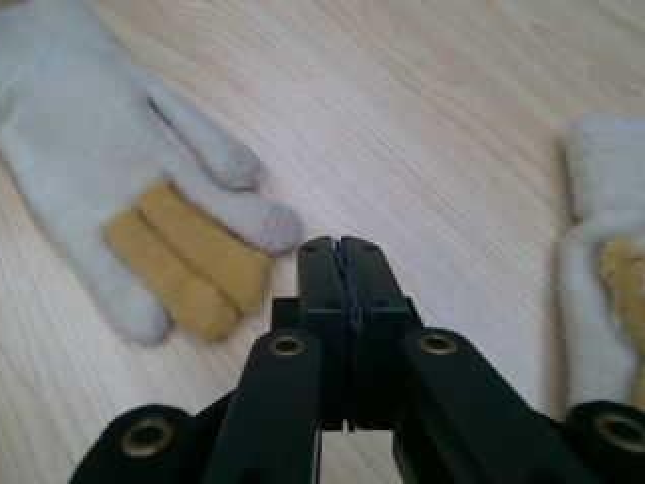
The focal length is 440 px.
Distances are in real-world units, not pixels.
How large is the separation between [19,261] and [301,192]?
125mm

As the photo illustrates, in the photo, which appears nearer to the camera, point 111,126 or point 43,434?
point 43,434

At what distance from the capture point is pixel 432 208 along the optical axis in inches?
7.75

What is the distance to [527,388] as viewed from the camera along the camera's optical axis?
0.553 feet

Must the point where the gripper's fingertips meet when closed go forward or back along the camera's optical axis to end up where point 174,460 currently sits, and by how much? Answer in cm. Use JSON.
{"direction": "back", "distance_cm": 6.3}

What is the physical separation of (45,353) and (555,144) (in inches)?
9.51

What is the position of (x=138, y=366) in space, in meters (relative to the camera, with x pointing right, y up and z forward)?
(-0.071, -0.047, 0.164)

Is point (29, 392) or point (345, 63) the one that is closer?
point (29, 392)

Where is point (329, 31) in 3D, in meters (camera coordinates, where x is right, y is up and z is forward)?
(0.004, 0.115, 0.239)

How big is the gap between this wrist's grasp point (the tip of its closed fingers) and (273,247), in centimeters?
7.6

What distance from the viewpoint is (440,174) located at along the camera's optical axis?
0.20 metres

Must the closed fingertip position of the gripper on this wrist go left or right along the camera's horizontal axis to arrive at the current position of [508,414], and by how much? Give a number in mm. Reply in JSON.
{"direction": "right", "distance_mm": 21}

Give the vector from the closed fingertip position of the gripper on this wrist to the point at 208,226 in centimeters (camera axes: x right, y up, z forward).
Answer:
(-5.1, 1.3, 6.9)

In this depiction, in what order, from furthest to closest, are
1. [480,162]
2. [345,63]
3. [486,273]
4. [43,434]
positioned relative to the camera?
[345,63] > [480,162] > [486,273] > [43,434]

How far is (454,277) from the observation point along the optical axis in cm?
18.5

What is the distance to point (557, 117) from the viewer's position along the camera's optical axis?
0.723 feet

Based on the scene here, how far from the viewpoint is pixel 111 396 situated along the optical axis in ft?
0.52

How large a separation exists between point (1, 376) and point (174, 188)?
9.9cm

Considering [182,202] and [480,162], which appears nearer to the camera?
[182,202]

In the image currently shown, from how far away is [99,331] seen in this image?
0.17m

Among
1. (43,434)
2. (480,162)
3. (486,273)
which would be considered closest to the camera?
(43,434)

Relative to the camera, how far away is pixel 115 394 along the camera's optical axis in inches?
6.28

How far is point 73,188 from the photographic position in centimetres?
19.1

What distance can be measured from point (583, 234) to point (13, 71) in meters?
0.28

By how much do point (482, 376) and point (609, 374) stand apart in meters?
0.13

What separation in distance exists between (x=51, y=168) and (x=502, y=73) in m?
0.23

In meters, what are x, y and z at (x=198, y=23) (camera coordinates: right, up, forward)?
(-0.069, 0.121, 0.238)
